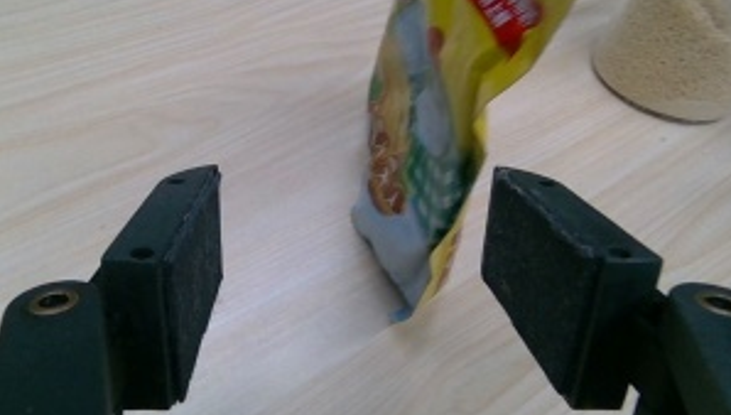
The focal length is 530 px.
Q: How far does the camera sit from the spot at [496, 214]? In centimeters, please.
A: 11 cm.
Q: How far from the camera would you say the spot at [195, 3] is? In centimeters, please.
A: 30 cm.
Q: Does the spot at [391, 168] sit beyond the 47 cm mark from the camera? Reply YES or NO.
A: NO.
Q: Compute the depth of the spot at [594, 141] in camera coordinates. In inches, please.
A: 11 in.
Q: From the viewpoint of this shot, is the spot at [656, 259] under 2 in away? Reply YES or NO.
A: NO.
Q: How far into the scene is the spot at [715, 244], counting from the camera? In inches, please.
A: 10 in.
